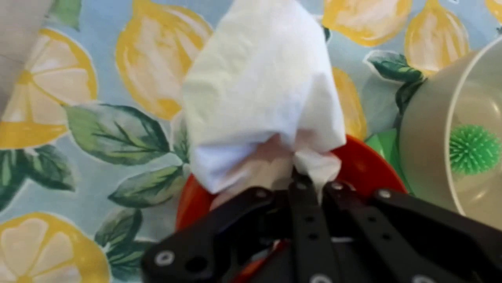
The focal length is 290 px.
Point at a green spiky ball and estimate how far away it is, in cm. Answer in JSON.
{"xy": [475, 144], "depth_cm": 20.8}
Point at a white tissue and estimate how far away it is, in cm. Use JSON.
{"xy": [264, 116], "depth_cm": 13.9}
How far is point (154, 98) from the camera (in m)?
0.186
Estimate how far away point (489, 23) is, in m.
0.255
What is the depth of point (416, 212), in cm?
10.8
